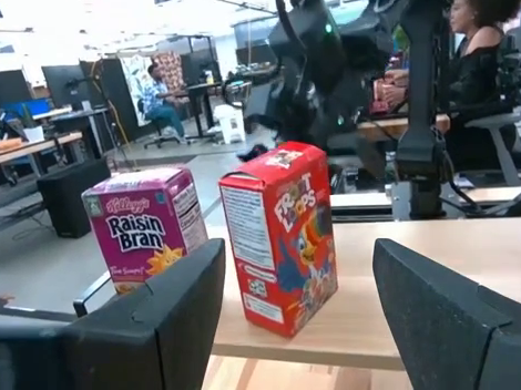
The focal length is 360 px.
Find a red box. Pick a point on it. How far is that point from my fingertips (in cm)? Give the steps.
Where the fingertips would meet: pixel (305, 256), depth ≈ 11.0 cm
Red box: pixel (281, 235), depth ≈ 23.4 cm
Ahead = object depth - fingertip depth = 23.4 - 11.0 = 12.4 cm
Right of the fingertips ≈ -0.4 cm
Down from the fingertips ≈ 0.8 cm
Distance = √(ahead² + right² + down²) = √(12.4² + (-0.4)² + 0.8²) = 12.4 cm
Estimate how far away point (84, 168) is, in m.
3.272
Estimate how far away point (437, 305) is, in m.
0.073
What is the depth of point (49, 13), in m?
4.167
